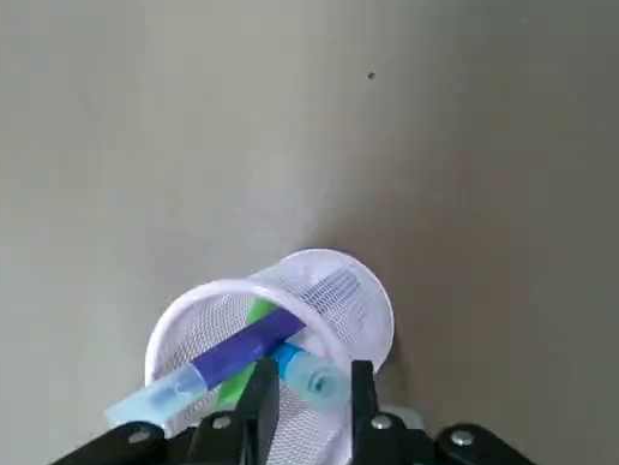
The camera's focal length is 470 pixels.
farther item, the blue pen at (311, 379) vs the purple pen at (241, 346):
the purple pen
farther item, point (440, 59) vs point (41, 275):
point (41, 275)
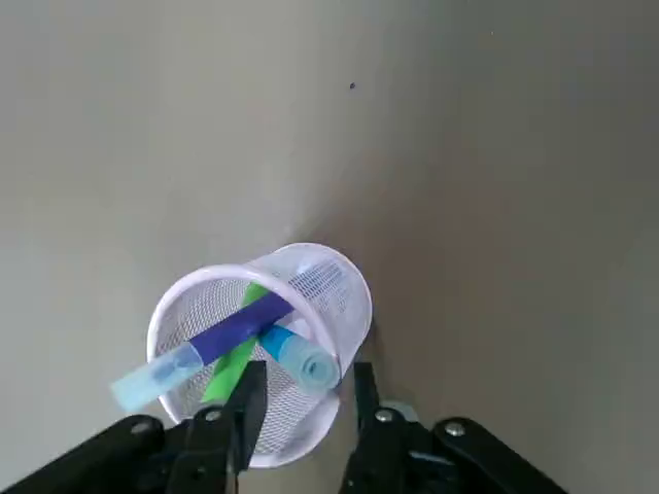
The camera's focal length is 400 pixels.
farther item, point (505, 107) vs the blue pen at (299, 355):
point (505, 107)
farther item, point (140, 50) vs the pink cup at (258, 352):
point (140, 50)
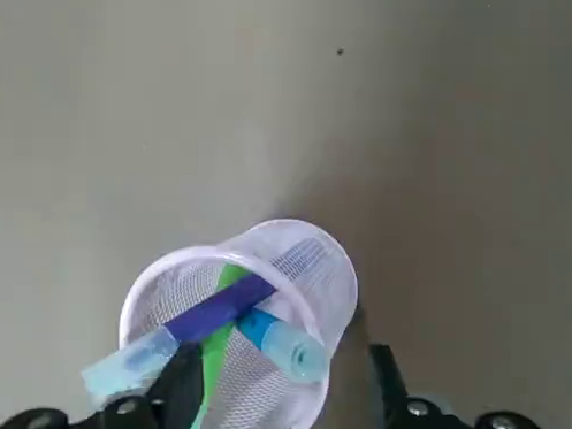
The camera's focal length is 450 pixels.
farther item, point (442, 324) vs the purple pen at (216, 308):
point (442, 324)
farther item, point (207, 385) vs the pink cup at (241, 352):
the pink cup at (241, 352)
